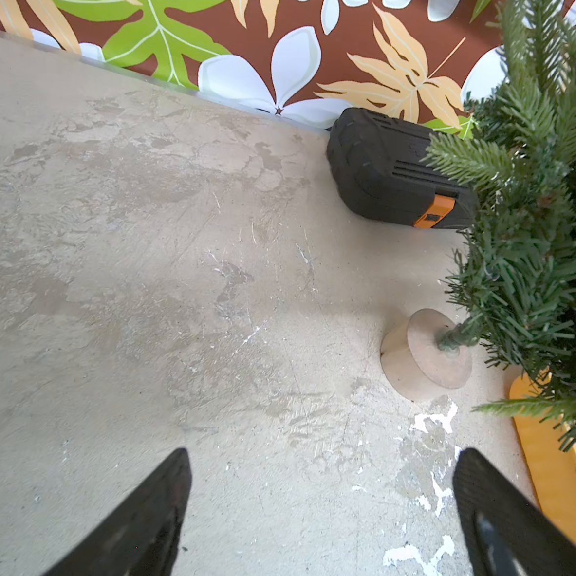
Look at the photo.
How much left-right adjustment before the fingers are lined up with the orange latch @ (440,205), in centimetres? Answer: The side-to-side move that centers the gripper on the orange latch @ (440,205) is 15.2cm right.
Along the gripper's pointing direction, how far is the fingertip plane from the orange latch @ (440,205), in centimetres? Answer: Along where the gripper points, the separation between its tips and the orange latch @ (440,205) is 36.8cm.
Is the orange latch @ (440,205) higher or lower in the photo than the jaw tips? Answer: The orange latch @ (440,205) is higher in the photo.
